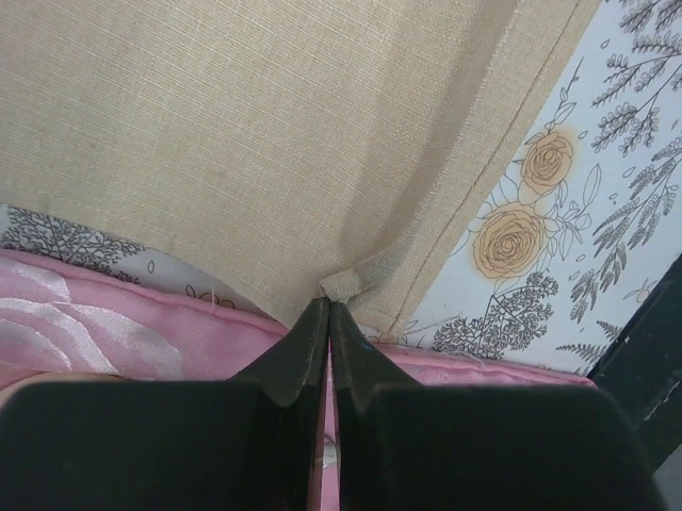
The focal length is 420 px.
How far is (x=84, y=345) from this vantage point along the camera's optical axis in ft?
0.524

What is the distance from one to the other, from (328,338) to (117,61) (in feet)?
0.378

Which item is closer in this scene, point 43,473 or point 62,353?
point 43,473

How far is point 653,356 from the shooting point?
10.44 inches

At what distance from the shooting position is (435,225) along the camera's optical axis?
0.193 meters

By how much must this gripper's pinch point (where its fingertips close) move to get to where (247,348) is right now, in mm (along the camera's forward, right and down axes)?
(24, -34, 19)

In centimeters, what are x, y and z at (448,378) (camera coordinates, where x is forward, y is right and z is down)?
(20.9, 5.8, 6.0)

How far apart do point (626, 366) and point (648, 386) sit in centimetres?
3.2

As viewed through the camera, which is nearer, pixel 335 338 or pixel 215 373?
pixel 335 338

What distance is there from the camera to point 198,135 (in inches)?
5.96

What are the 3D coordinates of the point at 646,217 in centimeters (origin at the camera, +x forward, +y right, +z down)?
(21.9, 16.6, -2.2)

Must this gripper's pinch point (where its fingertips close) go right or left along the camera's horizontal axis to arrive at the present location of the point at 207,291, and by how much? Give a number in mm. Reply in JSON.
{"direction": "left", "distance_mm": 53}

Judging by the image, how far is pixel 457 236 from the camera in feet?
0.652

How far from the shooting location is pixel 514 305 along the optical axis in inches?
8.77

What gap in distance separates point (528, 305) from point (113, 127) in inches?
8.32

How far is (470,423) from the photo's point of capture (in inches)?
1.25

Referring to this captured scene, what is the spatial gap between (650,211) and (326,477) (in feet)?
0.720

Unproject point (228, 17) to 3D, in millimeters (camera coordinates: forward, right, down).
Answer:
(139, -35, -81)

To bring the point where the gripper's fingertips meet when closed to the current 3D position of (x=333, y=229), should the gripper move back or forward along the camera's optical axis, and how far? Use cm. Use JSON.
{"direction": "forward", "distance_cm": 2.1}

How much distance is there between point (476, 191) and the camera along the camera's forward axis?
191 mm

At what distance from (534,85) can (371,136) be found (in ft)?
0.251

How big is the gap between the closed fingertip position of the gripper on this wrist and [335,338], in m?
0.043

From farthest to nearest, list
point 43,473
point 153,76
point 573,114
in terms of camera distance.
point 573,114, point 153,76, point 43,473

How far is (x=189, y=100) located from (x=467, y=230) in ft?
0.435

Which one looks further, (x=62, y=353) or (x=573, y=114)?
(x=573, y=114)

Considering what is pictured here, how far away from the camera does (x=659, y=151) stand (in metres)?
0.204

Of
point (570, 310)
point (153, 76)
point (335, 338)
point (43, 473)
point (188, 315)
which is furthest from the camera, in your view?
point (570, 310)
